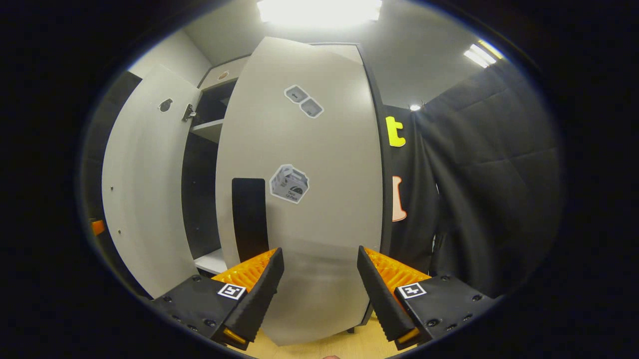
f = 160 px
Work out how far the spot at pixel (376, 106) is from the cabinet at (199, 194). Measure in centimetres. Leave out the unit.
54
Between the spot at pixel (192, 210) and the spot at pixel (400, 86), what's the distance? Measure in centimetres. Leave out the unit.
176
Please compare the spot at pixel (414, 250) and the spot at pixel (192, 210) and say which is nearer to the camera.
spot at pixel (192, 210)
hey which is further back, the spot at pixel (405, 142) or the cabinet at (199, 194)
spot at pixel (405, 142)
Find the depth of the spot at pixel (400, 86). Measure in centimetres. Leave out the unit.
110
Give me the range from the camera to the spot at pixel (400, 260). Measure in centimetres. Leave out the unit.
85
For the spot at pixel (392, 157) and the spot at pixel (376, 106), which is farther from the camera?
spot at pixel (392, 157)
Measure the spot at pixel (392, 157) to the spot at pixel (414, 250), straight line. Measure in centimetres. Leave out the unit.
74
